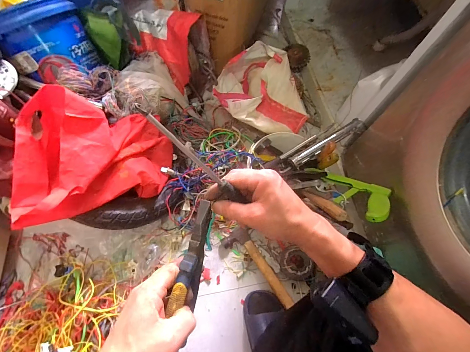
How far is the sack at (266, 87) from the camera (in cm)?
86.5
